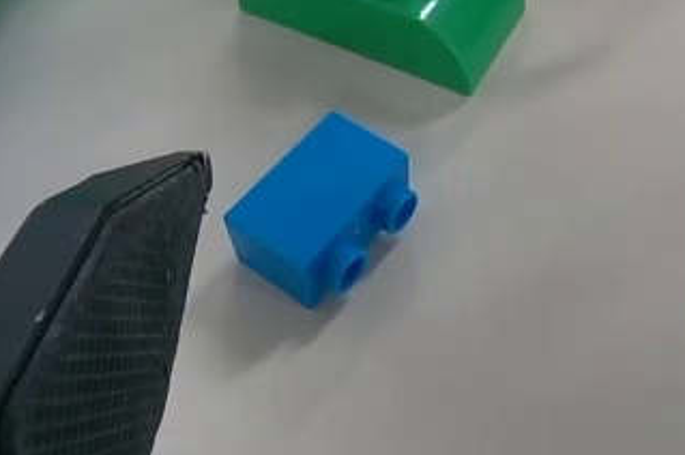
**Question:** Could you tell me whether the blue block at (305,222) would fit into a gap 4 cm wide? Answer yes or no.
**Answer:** yes

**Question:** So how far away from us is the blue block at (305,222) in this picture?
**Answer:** 15.1 cm

